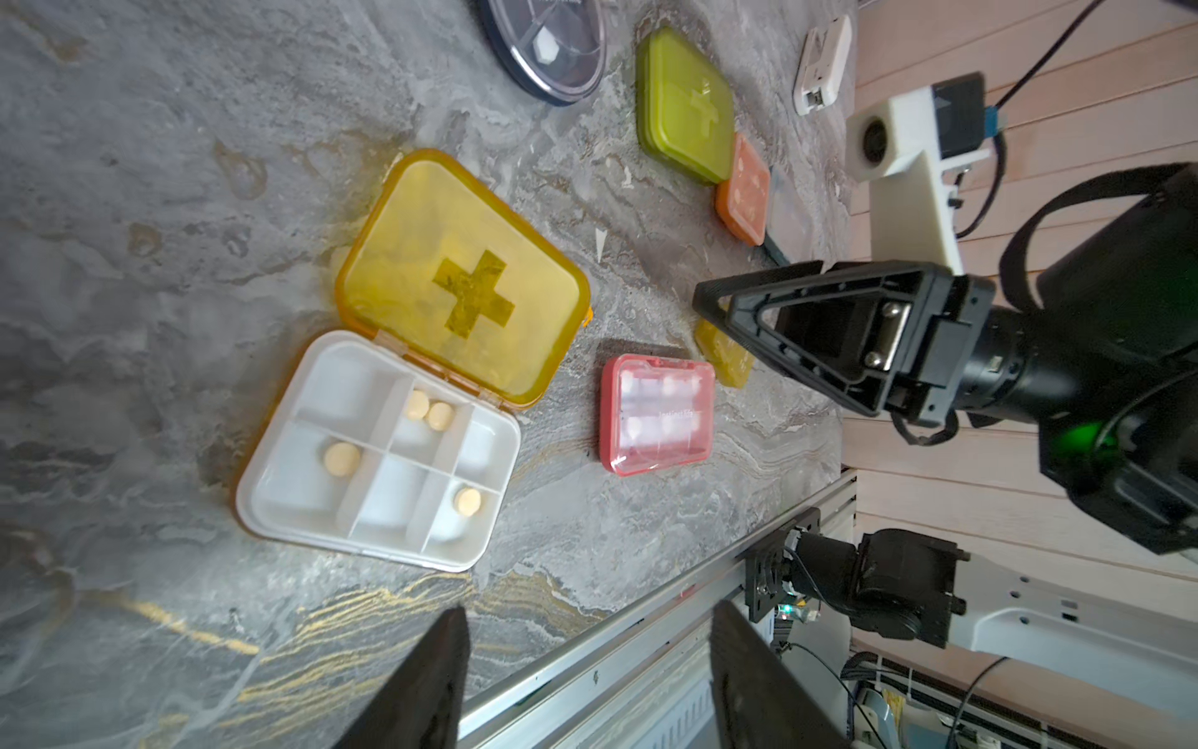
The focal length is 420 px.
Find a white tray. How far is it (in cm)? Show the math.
Location: (384, 513)
Edge pixels: (273, 417), (493, 527)
Span in the image = √((493 - 273)² + (527 - 417)²) = 246 px
Real span ≈ 9.1 cm
Distance = focal length · real span / span in the image = 420 · 9.1 / 246 = 15.5 cm
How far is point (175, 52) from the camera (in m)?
0.12
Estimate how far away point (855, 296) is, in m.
0.19
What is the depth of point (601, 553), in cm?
26.1
